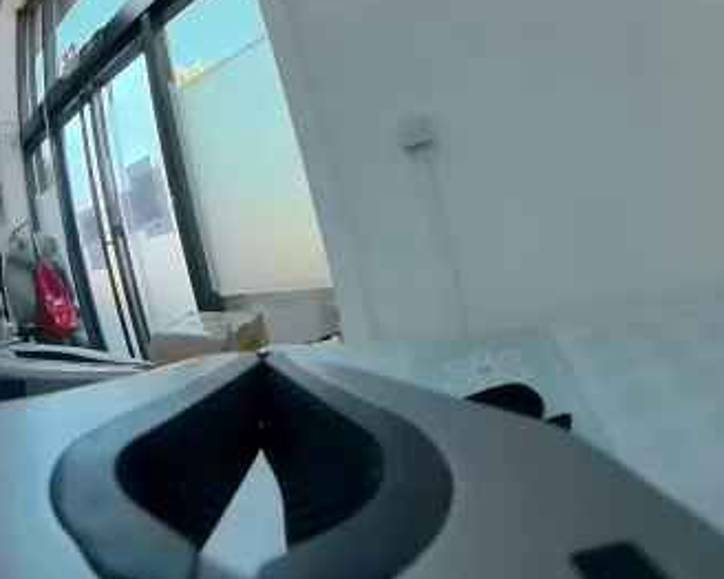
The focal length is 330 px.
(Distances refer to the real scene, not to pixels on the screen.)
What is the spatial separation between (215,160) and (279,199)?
0.43 m

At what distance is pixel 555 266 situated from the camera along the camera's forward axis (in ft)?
2.92

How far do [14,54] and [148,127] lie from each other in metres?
2.88

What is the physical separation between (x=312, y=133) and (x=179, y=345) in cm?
98.7

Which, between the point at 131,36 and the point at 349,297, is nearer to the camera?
the point at 349,297

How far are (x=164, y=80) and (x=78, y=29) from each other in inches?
60.38

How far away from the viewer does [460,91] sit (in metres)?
0.81

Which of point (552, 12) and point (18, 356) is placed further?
point (552, 12)

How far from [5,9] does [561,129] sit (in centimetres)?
513.7

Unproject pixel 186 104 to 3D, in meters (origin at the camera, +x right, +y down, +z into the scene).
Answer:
(-0.906, -0.951, 1.404)

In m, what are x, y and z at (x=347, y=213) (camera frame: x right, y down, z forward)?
(-0.040, -0.232, 1.024)

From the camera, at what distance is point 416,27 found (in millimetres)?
772

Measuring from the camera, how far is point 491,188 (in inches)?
34.63

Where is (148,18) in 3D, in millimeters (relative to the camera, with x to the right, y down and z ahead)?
(-1159, -1502, 1211)

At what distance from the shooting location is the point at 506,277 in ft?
3.10

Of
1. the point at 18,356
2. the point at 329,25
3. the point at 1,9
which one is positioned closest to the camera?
the point at 18,356

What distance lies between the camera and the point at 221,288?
1707mm

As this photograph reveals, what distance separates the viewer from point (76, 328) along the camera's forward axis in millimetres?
2001

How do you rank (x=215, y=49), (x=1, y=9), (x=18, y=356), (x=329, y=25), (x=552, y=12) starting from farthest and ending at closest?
(x=1, y=9) > (x=215, y=49) > (x=329, y=25) > (x=552, y=12) > (x=18, y=356)

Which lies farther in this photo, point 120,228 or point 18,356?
point 120,228

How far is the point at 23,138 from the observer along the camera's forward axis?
2.00m

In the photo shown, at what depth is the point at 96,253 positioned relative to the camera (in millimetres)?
2008

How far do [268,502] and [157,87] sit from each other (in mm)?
1936
